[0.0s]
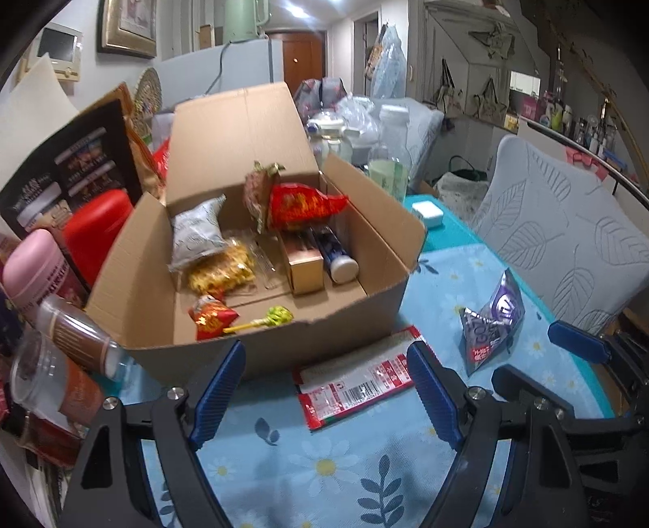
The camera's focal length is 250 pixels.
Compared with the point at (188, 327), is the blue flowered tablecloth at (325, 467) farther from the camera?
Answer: No
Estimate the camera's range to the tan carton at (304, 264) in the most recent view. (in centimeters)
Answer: ~25.8 centimetres
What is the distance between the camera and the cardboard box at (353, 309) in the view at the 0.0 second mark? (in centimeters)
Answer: ~17.4 centimetres
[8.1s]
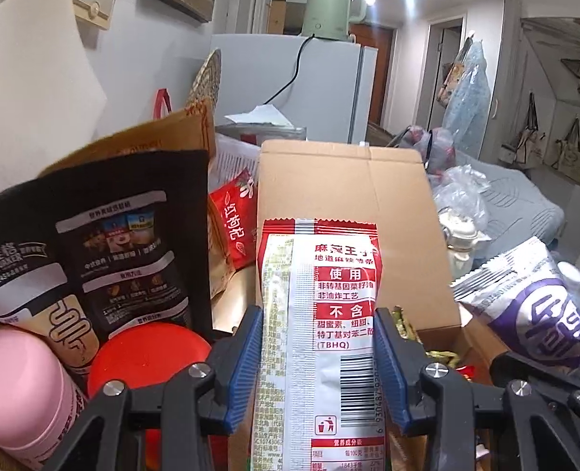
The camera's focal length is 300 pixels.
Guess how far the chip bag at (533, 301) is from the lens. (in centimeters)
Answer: ~10.0 centimetres
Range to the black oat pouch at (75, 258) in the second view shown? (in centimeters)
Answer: ~17.2 centimetres
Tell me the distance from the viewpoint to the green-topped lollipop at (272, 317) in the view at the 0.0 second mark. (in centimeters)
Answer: ~23.8 centimetres
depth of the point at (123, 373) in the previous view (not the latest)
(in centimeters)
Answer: ~19.5 centimetres
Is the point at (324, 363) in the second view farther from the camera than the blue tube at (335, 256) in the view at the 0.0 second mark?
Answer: No
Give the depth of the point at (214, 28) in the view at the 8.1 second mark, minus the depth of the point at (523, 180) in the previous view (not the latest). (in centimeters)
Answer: 62.5 centimetres
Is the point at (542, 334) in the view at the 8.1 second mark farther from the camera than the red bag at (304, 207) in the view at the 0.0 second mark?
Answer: No
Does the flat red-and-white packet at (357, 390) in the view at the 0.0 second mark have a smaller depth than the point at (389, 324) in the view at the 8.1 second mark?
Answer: No
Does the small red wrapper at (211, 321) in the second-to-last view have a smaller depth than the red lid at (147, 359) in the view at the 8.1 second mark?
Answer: No
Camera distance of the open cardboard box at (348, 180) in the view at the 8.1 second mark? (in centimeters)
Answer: ~35.5 centimetres
